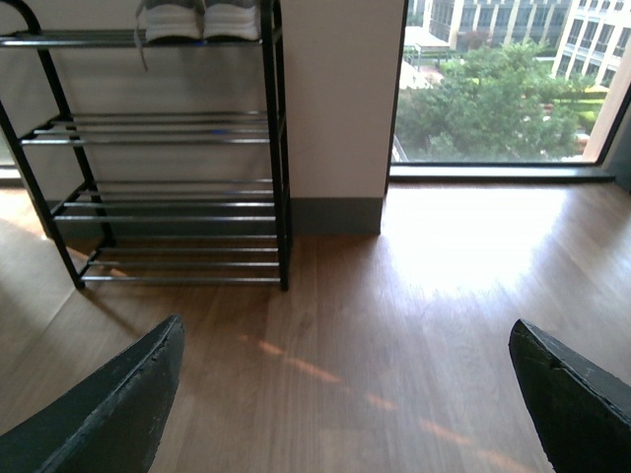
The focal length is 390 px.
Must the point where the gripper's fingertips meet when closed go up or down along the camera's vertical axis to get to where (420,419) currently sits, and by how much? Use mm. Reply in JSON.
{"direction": "down", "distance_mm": 262}

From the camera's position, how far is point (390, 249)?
3.384 feet

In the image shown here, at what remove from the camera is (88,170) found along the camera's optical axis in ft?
3.17

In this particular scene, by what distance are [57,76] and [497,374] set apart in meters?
1.06

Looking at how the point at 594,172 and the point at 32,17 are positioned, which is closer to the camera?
the point at 32,17

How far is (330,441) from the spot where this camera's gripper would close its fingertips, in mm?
571

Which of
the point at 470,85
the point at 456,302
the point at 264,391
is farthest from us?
the point at 470,85

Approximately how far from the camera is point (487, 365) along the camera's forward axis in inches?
27.92

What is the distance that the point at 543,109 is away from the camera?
1267mm

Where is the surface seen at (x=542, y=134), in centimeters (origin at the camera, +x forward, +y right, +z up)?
(130.6, 76.2, 35.9)

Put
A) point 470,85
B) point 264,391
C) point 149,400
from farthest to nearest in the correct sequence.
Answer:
point 470,85, point 264,391, point 149,400

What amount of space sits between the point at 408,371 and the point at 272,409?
0.25 meters

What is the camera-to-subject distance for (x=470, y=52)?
46.56 inches

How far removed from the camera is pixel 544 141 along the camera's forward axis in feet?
4.32

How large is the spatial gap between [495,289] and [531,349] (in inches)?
34.54

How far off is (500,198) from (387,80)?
2.119 ft

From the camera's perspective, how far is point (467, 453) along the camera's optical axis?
22.73 inches

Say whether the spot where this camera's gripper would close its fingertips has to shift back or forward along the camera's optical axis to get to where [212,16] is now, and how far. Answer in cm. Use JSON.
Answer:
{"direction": "forward", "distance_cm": 48.0}

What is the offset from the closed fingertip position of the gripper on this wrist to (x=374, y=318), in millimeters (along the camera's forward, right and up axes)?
(706, 112, -137)

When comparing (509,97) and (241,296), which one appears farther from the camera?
(509,97)

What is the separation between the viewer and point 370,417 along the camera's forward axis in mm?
628

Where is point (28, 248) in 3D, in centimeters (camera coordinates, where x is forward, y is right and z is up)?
(101.6, -75.2, -2.0)

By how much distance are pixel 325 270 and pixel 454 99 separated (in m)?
0.74

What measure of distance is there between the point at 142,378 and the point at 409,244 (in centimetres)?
101.4

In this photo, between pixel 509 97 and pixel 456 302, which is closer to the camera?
pixel 456 302

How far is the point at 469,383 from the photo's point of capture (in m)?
0.68

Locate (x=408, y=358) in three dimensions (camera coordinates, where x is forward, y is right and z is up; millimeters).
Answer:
(721, 171, -215)
